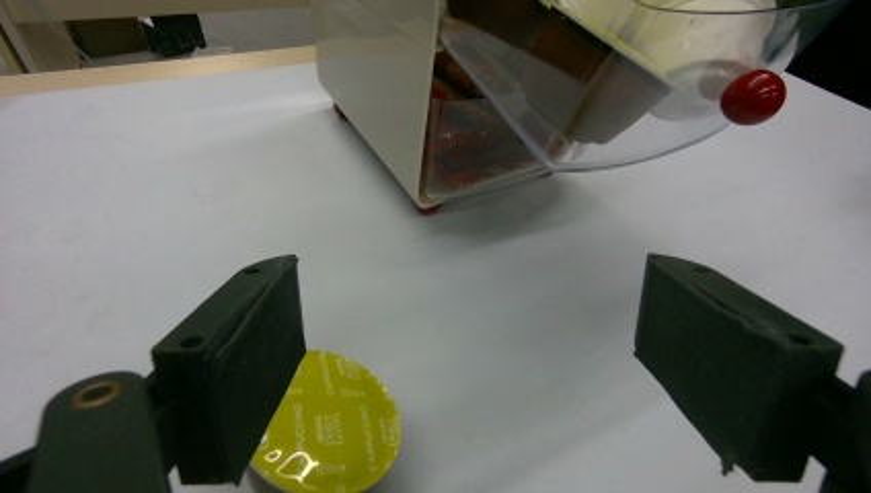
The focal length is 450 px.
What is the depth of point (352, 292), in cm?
22.1
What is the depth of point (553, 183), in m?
0.303
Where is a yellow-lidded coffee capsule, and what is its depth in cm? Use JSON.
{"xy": [327, 426], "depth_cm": 13.8}
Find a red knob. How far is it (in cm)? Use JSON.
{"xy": [754, 95], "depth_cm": 14.1}
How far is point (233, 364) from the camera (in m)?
0.069
